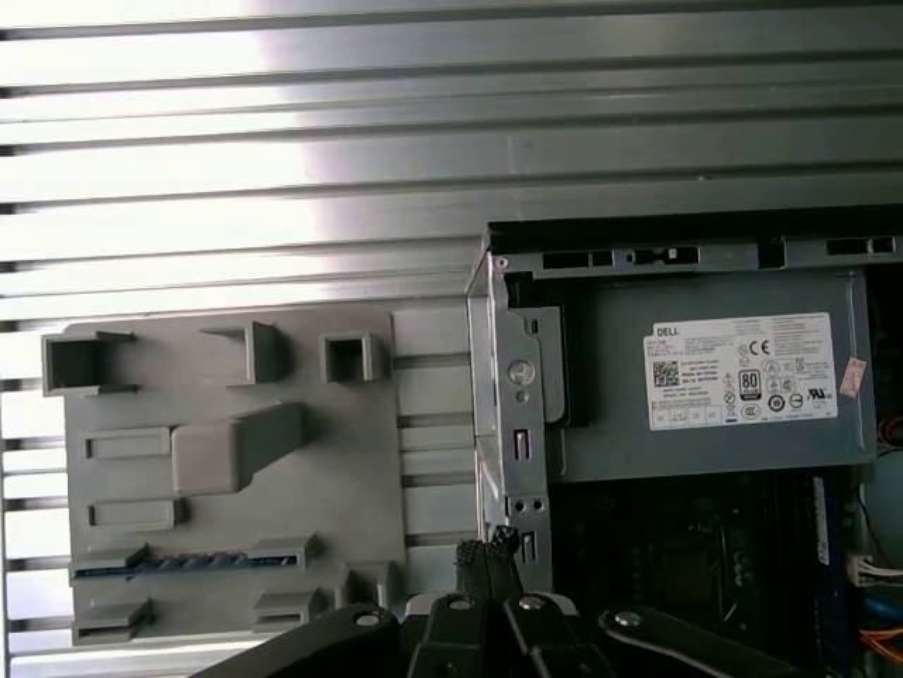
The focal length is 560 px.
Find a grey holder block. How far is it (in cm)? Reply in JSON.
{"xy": [217, 455], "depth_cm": 23.0}
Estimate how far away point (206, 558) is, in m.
0.356
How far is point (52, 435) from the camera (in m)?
0.373
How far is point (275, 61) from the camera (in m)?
0.382
